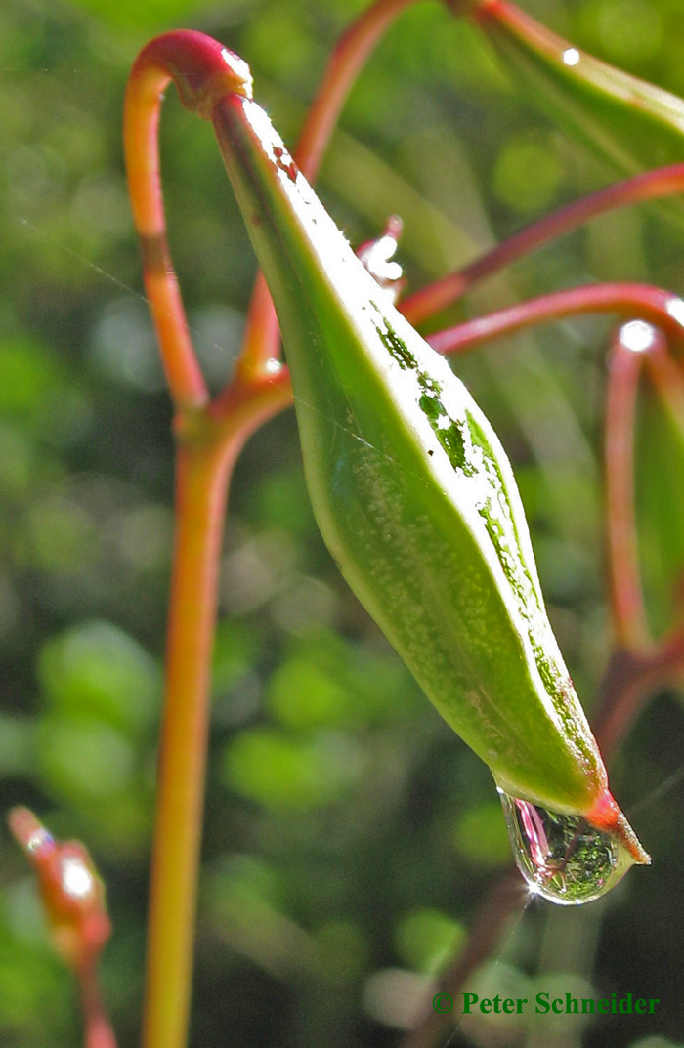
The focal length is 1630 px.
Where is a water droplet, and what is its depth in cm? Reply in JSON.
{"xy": [562, 853], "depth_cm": 4.6}
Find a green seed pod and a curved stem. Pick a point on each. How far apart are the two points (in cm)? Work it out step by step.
Green seed pod: pixel (421, 507), depth ≈ 4.3 cm
Curved stem: pixel (155, 231), depth ≈ 5.5 cm
Offset in the image plane ≈ 1.2 cm
Depth offset = 5.5 - 4.3 = 1.2 cm
Distance = √(offset in the image plane² + depth offset²) = √(1.2² + 1.2²) = 1.7 cm
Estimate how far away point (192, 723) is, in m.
0.062
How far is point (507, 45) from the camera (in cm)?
6.0
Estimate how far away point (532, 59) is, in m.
0.059
